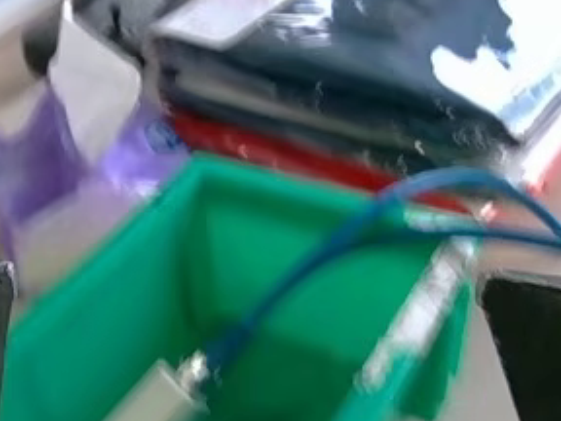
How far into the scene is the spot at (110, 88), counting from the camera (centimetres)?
38.3 centimetres
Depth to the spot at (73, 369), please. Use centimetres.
26.1 centimetres
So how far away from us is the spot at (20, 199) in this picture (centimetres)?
35.6 centimetres
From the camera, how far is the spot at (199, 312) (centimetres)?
32.8 centimetres
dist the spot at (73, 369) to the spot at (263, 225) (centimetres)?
9.4 centimetres
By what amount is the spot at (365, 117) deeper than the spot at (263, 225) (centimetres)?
8.3 centimetres
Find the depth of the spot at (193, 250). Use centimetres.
31.8 centimetres
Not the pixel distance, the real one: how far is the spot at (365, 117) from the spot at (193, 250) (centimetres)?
12.1 centimetres
